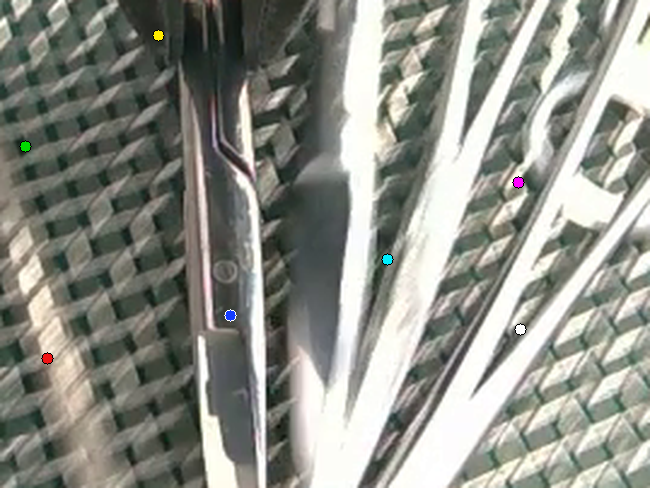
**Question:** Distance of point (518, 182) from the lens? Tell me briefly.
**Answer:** About 5.9 in.

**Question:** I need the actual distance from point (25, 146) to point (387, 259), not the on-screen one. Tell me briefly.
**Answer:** Looks like 2.3 in.

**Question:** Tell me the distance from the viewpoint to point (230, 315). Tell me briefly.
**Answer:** Roughly 5.0 in.

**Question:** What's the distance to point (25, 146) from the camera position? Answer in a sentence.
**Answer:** It's roughly 5.6 in from the lens.

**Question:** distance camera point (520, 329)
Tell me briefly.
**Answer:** Roughly 5.6 in.

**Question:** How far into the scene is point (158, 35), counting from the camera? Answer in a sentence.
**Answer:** Its depth is about 4.9 in.

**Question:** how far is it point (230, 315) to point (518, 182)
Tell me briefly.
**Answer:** 2.0 in or so.

